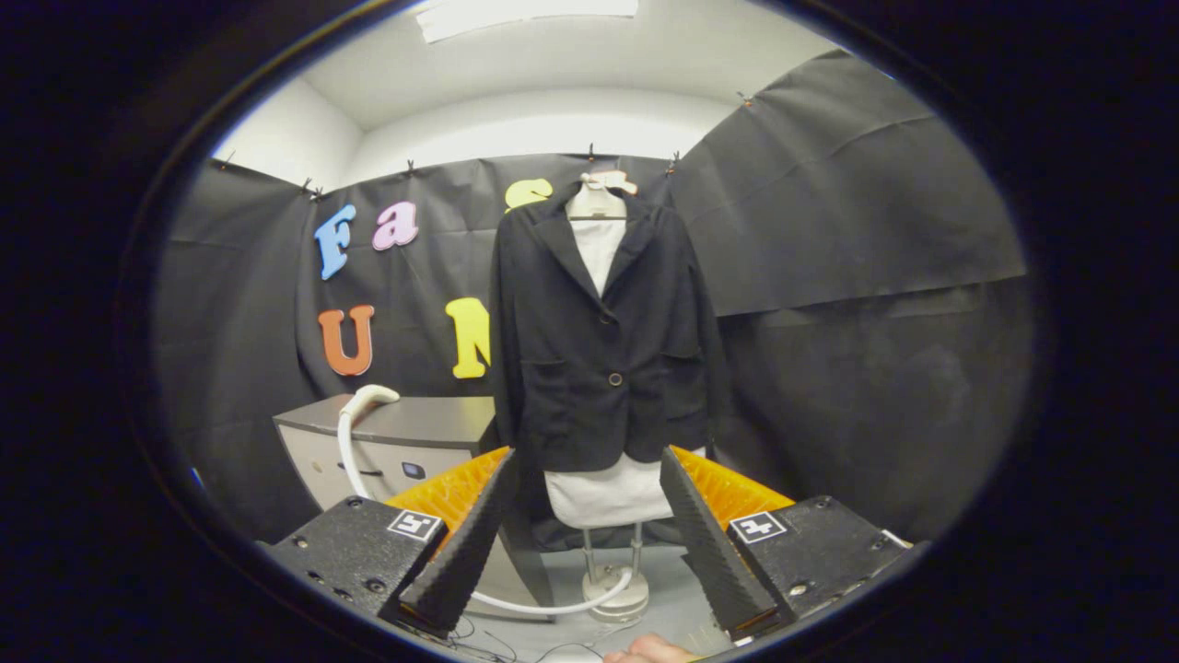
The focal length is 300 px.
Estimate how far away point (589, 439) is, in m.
0.52
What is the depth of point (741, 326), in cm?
83.0
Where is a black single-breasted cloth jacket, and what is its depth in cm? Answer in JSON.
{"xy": [608, 362], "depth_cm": 54.0}
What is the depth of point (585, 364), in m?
0.54
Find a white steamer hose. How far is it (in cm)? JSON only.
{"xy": [370, 392], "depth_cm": 53.8}
